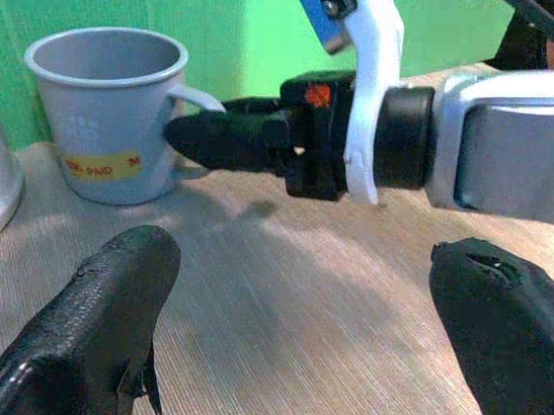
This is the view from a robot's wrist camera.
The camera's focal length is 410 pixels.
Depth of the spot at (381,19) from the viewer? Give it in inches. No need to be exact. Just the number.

7

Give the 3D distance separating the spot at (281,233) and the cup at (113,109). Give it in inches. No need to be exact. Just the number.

4

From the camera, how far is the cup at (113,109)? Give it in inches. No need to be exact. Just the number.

8

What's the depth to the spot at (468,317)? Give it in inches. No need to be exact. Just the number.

3

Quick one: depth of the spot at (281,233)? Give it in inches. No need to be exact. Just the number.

10

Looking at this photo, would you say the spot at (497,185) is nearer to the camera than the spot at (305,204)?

Yep

